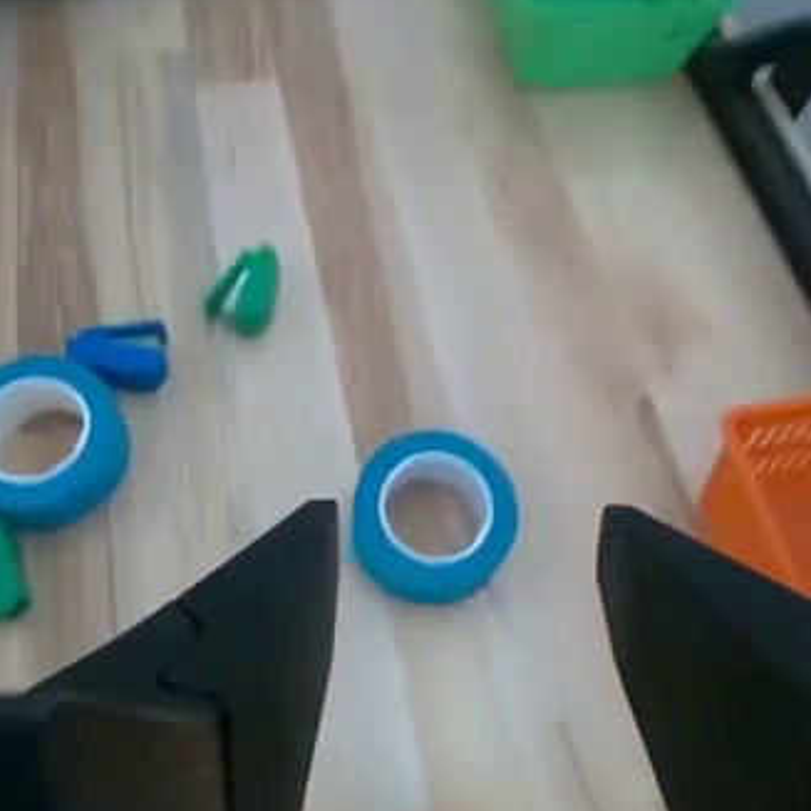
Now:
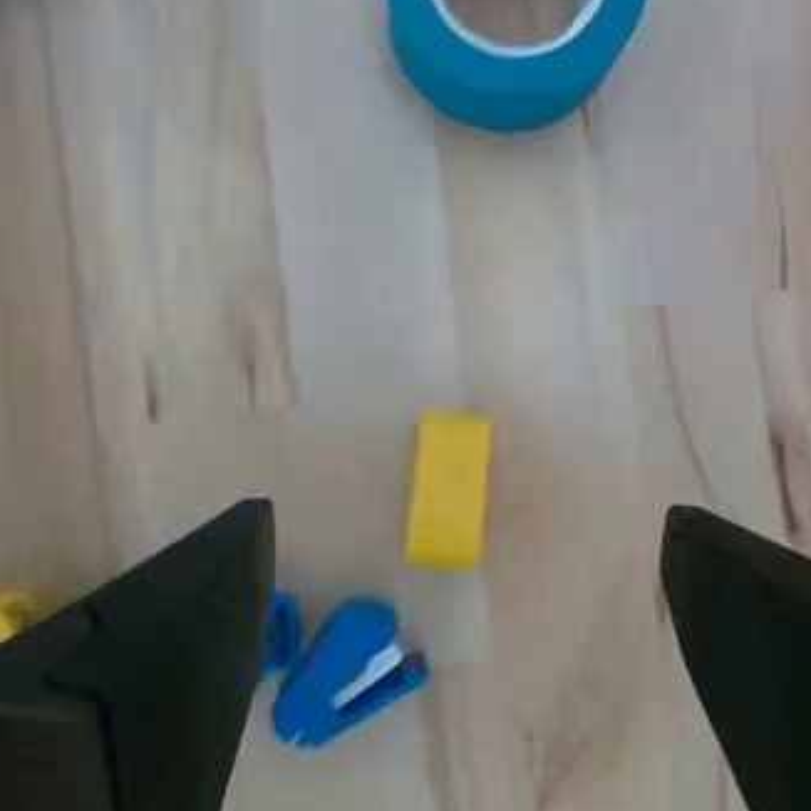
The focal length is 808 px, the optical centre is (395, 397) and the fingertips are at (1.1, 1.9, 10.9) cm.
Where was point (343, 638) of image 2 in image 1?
out of view
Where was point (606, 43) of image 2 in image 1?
[497, 552]
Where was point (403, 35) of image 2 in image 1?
[364, 553]
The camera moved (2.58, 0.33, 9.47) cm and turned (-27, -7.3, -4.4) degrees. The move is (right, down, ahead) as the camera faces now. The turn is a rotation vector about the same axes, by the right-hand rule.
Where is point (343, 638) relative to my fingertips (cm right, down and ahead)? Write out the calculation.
Same point in image 1: out of view, so can't triangulate
Depth by eye ≈ 19.4 cm
Right of the camera = (x − centre x) × depth / focal length = (343 − 395) × 19.4 / 808 = -1.2 cm
Down from the camera = (y − centre y) × depth / focal length = (638 − 397) × 19.4 / 808 = 5.8 cm
From the fingertips = (right, down, depth) − fingertips = (-1.2, 5.8, 19.4) − (1.1, 1.9, 10.9) = (-2.3, 3.9, 8.5) cm
If I closed now, would that point be between the fingertips? no
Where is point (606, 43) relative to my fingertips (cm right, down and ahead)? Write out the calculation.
Same point in image 1: (497, 552)
Lens distortion: small
Corrected for the turn = (497, 552) rotated by (27, 7.3, 4.4) degrees = (611, 174)
Parallax in y = 174 − 43 = 131 px
Pixels from centre = 174 − 397 = -223 px
Depth = (focal length × move down − pixels from centre × move ahead) / parallax = (808 × 0.33 − (-223) × 9.47) / 131 = (266.64 − (-2111.81)) / 131 = 2378.45 / 131 = 18.2 cm
Right of the camera = (x − centre x) × depth / focal length = (606 − 395) × 18.2 / 808 = 4.8 cm
Down from the camera = (y − centre y) × depth / focal length = (43 − 397) × 18.2 / 808 = -8.0 cm
From the fingertips = (right, down, depth) − fingertips = (4.8, -8.0, 18.2) − (1.1, 1.9, 10.9) = (3.7, -9.9, 7.3) cm
If I closed now, would that point be between the fingertips? no
